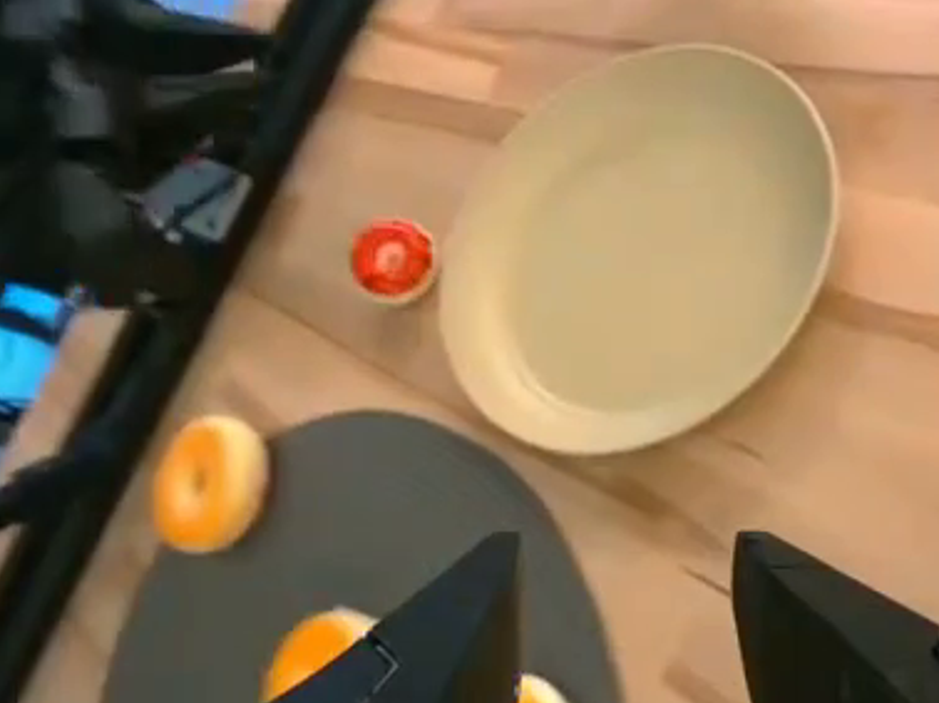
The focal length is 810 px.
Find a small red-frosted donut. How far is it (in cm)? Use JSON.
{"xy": [391, 259], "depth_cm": 43.9}
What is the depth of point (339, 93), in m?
0.548
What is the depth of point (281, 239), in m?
0.538
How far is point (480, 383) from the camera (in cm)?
39.5
